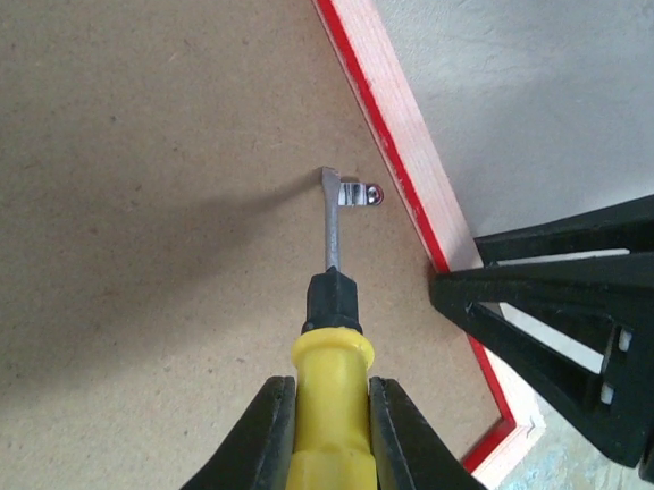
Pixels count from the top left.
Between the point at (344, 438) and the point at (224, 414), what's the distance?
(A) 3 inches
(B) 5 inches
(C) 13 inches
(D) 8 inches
(A)
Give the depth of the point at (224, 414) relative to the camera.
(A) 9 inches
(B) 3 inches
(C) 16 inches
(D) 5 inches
(D)
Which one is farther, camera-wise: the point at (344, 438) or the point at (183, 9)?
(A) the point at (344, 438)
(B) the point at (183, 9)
(B)
